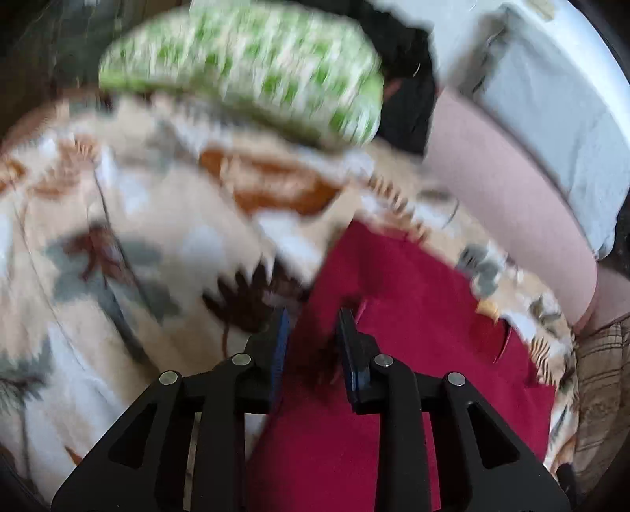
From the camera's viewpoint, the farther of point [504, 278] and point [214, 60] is point [504, 278].
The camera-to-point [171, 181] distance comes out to 0.20 m.
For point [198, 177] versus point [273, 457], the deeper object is point [198, 177].
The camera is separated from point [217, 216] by 0.20 m.
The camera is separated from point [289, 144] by 0.30 m.
